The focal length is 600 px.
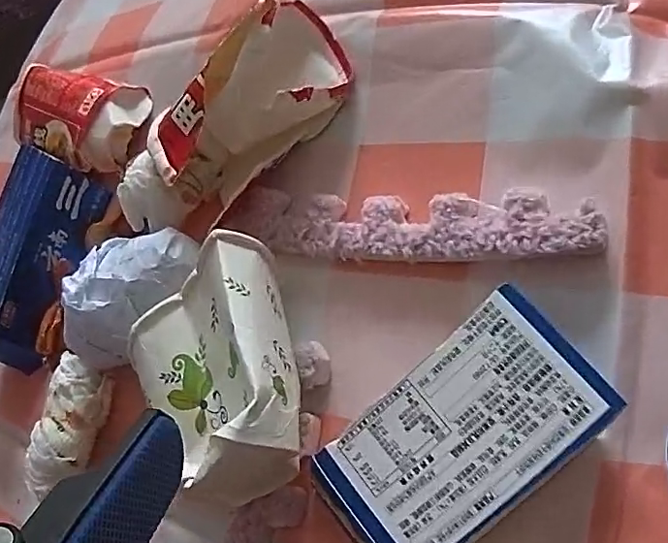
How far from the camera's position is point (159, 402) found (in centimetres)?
22.6

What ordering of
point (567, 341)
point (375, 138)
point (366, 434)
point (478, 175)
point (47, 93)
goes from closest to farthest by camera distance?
1. point (567, 341)
2. point (366, 434)
3. point (478, 175)
4. point (375, 138)
5. point (47, 93)

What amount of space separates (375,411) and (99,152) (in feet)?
0.68

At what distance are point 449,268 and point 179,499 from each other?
154mm

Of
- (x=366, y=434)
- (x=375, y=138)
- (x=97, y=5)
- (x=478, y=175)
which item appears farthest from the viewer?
(x=97, y=5)

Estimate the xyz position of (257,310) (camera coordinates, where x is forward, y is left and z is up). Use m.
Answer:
(0.204, 0.026, -0.013)

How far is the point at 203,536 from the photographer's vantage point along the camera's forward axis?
235 millimetres

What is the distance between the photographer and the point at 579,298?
189 mm

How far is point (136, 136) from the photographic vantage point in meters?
0.32

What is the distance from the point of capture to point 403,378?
194 millimetres

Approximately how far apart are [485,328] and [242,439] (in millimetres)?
84

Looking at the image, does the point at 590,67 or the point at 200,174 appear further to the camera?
the point at 200,174

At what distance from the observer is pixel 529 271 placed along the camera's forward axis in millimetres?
200

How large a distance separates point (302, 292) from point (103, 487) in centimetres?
15.9

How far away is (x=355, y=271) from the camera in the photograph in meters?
0.24

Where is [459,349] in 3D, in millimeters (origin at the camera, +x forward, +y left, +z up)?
(188, -40, -25)

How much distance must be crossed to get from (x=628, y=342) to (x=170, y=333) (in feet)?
0.56

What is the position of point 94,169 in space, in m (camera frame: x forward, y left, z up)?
(0.311, 0.135, 0.055)

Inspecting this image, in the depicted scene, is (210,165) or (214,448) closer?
(214,448)

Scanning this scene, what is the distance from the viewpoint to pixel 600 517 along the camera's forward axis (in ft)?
0.55

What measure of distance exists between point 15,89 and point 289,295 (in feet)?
1.17

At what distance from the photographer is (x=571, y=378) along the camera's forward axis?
6.59 inches

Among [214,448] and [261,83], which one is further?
[261,83]
